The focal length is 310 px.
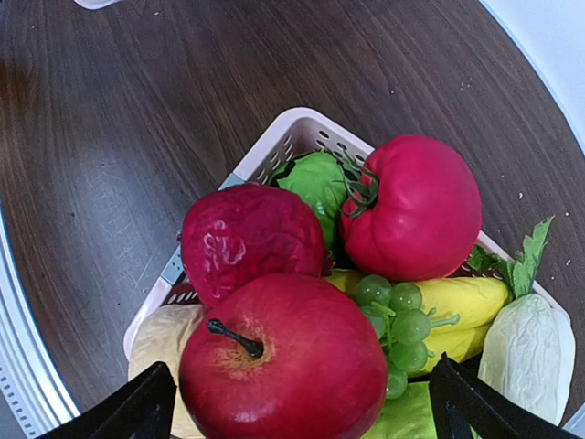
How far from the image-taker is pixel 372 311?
0.136m

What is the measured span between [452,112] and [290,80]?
17.4cm

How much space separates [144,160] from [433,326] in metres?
0.276

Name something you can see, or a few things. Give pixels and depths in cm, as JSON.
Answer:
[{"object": "food", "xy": [274, 357], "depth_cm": 8.5}]

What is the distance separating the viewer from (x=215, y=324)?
93 millimetres

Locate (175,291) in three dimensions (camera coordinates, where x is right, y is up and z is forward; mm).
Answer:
(-76, -46, 181)

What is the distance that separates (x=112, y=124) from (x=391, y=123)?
11.22 inches

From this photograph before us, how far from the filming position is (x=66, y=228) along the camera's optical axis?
260 millimetres

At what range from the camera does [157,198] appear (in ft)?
0.876

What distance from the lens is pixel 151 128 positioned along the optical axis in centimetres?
27.6

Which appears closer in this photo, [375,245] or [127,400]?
[127,400]

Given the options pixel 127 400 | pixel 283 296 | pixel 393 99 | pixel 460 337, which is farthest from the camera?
pixel 393 99

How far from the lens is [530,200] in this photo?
0.279 metres

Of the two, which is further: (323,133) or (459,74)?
(459,74)

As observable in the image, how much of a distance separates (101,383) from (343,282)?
0.878 feet

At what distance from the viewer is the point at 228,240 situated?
0.416 feet

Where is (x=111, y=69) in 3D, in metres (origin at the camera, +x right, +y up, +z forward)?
(-0.213, 0.171, 0.285)

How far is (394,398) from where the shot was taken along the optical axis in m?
0.137
